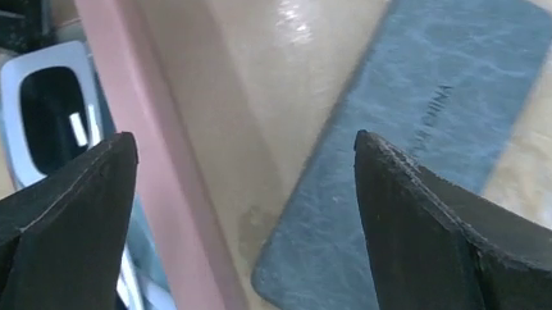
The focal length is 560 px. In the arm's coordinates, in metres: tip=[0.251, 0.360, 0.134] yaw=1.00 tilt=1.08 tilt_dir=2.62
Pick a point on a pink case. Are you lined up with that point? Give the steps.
Pink case: at (167, 165)
Going straight down, the gripper lands at: (265, 197)
Offset right in the image ≈ -0.028 m
Offset up in the image ≈ 0.007 m
Image right, in the arm's axes = (cos(yaw), sin(yaw)) = (cos(1.00), sin(1.00)) = (0.540, 0.841)
Image up, in the arm's axes = (-sin(yaw), cos(yaw)) = (-0.841, 0.540)
Move = offset right × image right + offset up × image up = -0.028 × (0.540, 0.841) + 0.007 × (-0.841, 0.540) = (-0.021, -0.020) m
Target = tip + move = (0.251, 0.360) + (-0.021, -0.020) = (0.230, 0.340) m
Length of the move = √((-0.021)² + (-0.020)²) = 0.029 m
Lined up (within 0.02 m)? 0.029 ≥ 0.02, so no
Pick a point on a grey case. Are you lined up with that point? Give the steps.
Grey case: at (450, 68)
Going straight down, the gripper lands at: (265, 197)
Offset right in the image ≈ 0.079 m
Offset up in the image ≈ 0.049 m
Image right, in the arm's axes = (cos(yaw), sin(yaw)) = (cos(1.00), sin(1.00)) = (0.540, 0.841)
Image up, in the arm's axes = (-sin(yaw), cos(yaw)) = (-0.841, 0.540)
Move = offset right × image right + offset up × image up = 0.079 × (0.540, 0.841) + 0.049 × (-0.841, 0.540) = (0.001, 0.093) m
Target = tip + move = (0.251, 0.360) + (0.001, 0.093) = (0.252, 0.453) m
Length of the move = √(0.001² + 0.093²) = 0.093 m
Lined up (within 0.02 m)? 0.093 ≥ 0.02, so no
